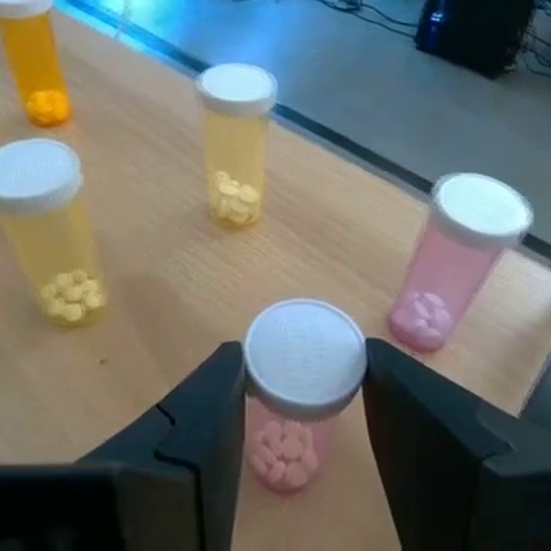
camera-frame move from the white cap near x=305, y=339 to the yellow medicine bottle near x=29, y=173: 7.3cm left, 4.1cm up and 3.4cm forward
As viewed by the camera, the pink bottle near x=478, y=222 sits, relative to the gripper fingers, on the right.
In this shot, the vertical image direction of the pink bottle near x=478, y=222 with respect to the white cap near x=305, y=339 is up.
